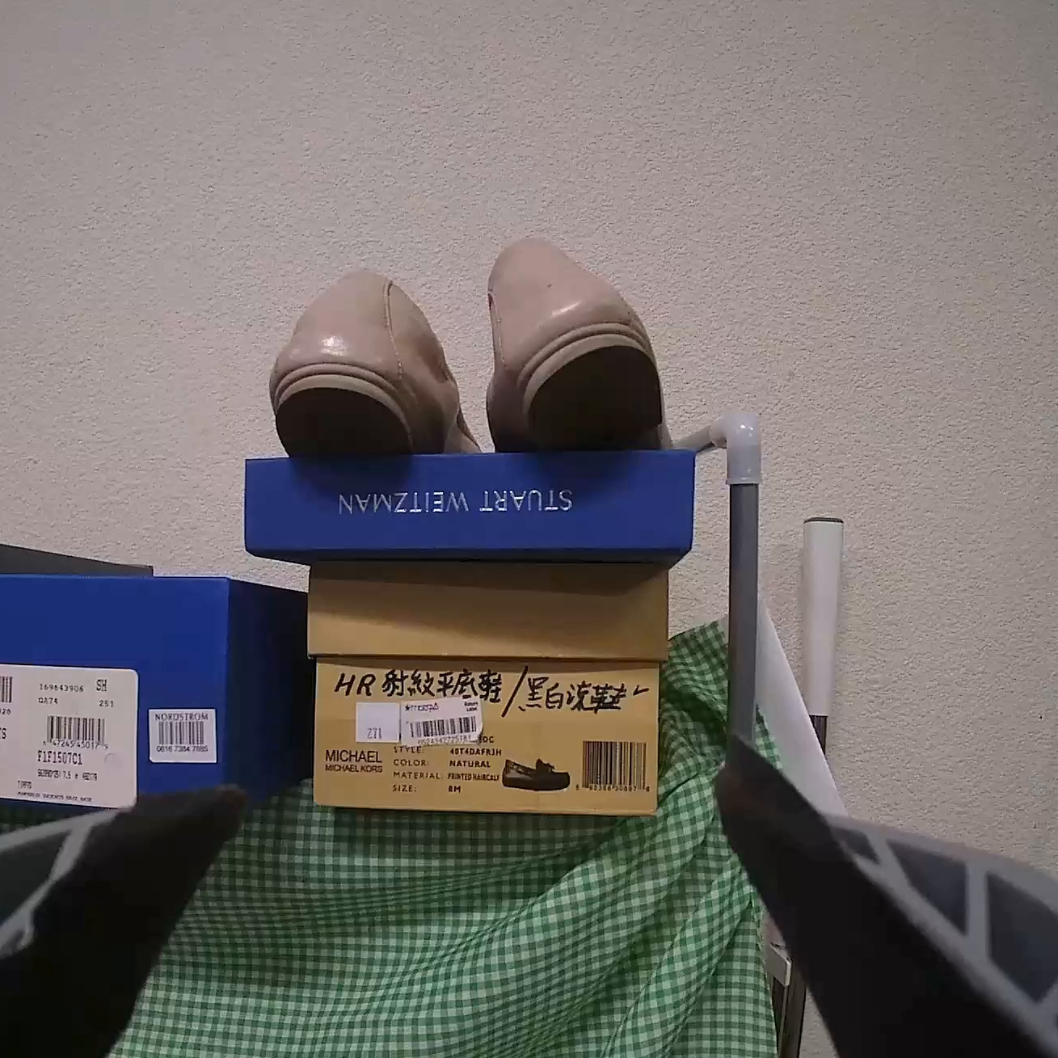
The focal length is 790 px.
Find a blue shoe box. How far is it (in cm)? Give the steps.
Pixel: (453, 504)
Endpoints: (244, 507), (693, 507)
Size in pixels = 693 - 244 = 449 px
Actual size ≈ 16.6 cm
Distance = focal length × actual size / size in pixels = 790 × 16.6 / 449 = 29.2 cm
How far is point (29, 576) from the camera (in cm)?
28.4
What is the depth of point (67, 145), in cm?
64.3
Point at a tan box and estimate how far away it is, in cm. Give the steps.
Pixel: (546, 738)
Endpoints: (314, 732), (657, 739)
Size in pixels = √((657 - 314)² + (739 - 732)²) = 343 px
Actual size ≈ 13.9 cm
Distance = focal length × actual size / size in pixels = 790 × 13.9 / 343 = 32.0 cm
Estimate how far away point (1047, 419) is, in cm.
63.3
